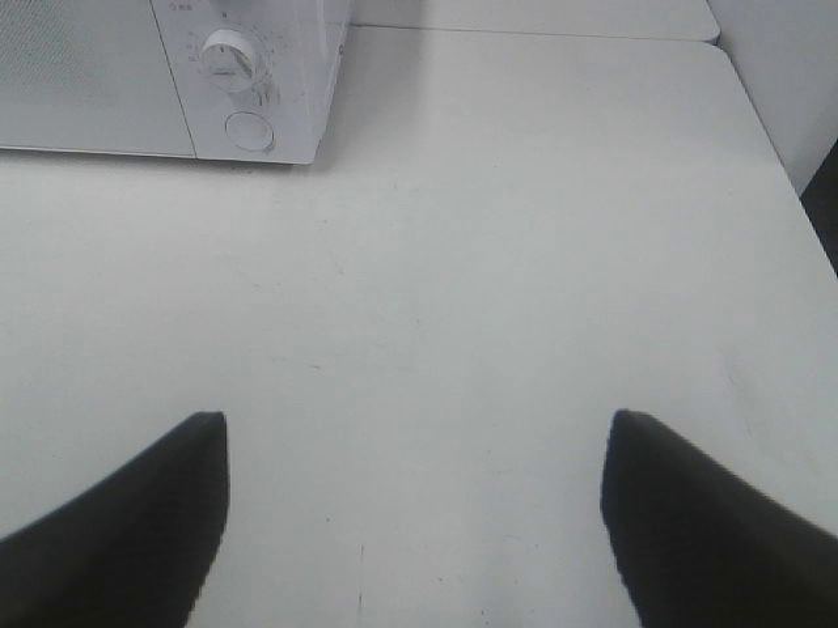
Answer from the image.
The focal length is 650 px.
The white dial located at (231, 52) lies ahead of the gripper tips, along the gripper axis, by 35.5 centimetres.
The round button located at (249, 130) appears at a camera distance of 49.4 centimetres.
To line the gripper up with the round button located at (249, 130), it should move 11.9 centimetres to the left and 0.8 centimetres up.
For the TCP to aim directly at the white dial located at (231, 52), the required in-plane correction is 11.4 centimetres to the left and 6.3 centimetres up.
